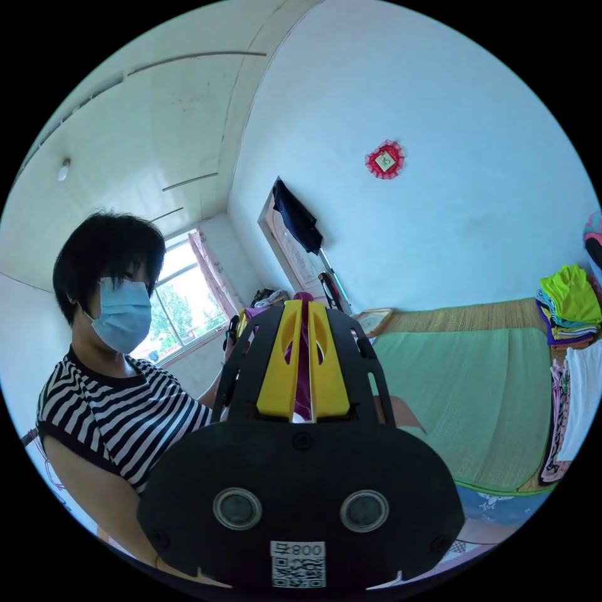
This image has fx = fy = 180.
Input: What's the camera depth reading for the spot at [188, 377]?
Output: about 405 cm
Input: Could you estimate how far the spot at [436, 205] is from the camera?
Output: about 98 cm
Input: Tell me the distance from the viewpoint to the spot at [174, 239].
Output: about 406 cm
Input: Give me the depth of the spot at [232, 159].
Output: about 261 cm
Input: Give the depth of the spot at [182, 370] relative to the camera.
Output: about 402 cm
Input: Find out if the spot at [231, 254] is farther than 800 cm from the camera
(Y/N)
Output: N
